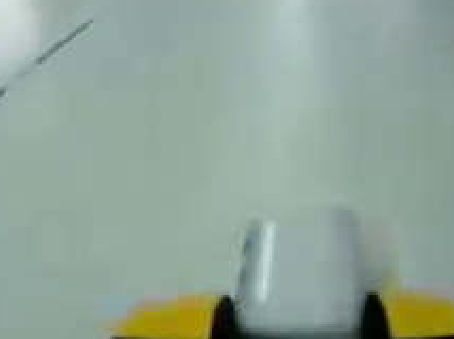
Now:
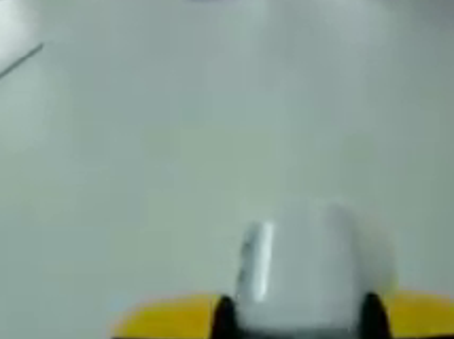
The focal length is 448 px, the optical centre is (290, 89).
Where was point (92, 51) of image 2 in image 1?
[148, 30]
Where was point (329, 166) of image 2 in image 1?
[451, 145]
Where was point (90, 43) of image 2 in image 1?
[142, 21]
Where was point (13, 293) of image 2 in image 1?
[133, 297]
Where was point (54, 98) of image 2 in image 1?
[119, 78]
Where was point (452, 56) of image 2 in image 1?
out of view
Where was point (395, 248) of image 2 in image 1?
out of view
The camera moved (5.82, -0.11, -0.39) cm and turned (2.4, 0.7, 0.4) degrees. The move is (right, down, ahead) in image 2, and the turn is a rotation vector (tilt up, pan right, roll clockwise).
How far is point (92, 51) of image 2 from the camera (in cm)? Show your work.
Match in image 1: (148, 30)
Lens distortion: too large to triangulate
Depth by eye ≈ 42.9 cm
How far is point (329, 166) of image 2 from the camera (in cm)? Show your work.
Match in image 1: (451, 145)
Lens distortion: too large to triangulate
Depth by eye ≈ 21.4 cm
